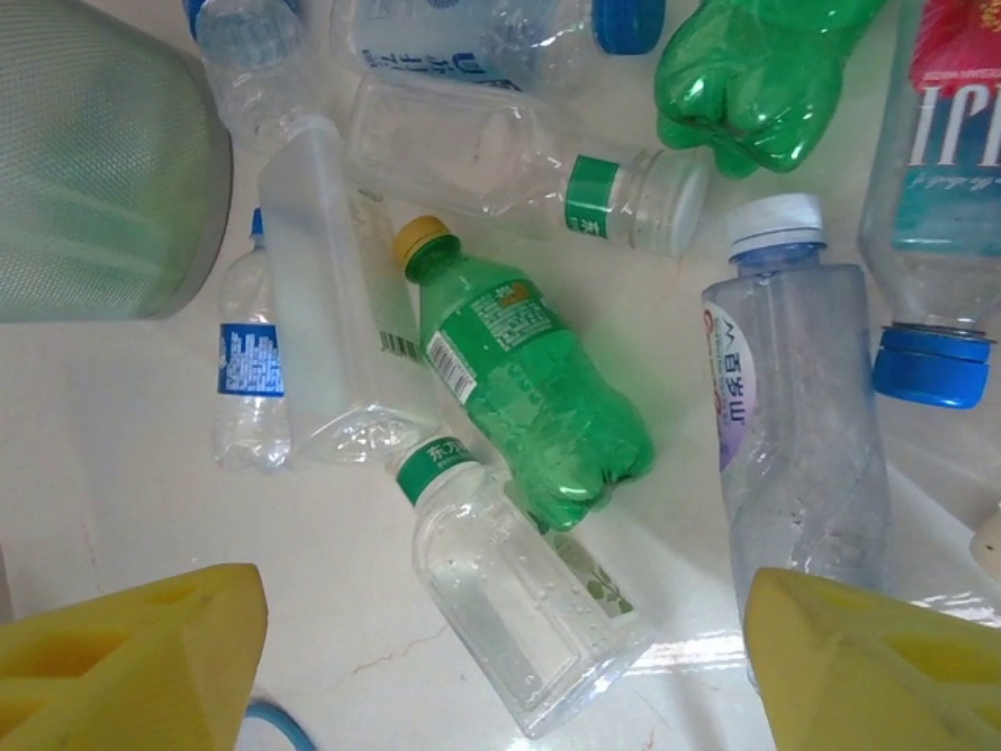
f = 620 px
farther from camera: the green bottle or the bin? The bin.
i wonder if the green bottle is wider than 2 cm Yes.
